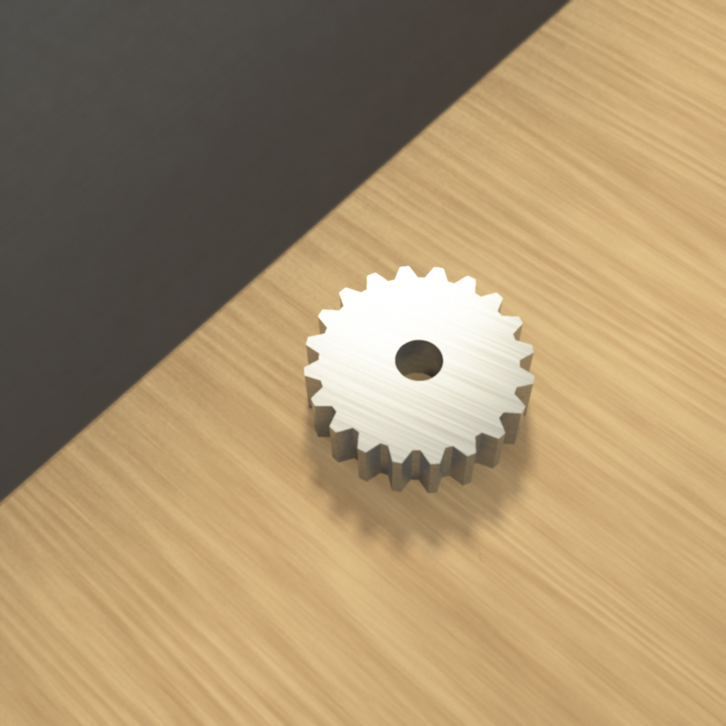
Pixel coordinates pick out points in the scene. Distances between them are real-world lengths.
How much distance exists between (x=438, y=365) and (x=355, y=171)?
0.393 metres

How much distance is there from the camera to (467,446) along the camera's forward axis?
0.244 metres

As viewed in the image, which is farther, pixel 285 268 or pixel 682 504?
pixel 285 268

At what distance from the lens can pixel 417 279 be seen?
0.268 m

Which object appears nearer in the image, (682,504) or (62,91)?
(682,504)

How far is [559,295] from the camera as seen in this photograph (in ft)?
0.933

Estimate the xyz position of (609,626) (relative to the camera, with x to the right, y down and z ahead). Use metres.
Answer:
(0.055, 0.059, 0.239)

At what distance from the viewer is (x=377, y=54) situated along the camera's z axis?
0.580m

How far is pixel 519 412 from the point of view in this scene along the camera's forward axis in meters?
0.248

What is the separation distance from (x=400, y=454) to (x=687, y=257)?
4.10 inches

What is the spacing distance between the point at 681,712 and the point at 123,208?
0.345 m

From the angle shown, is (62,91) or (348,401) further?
(62,91)

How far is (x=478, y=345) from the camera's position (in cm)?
25.8

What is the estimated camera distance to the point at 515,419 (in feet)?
0.823

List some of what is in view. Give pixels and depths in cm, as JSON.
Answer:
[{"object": "gear", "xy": [404, 409], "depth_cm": 24.9}]

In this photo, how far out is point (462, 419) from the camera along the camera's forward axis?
0.813 feet

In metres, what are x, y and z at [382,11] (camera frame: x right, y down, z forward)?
(0.010, -0.183, 0.560)

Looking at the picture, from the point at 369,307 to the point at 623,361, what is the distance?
6.7 centimetres
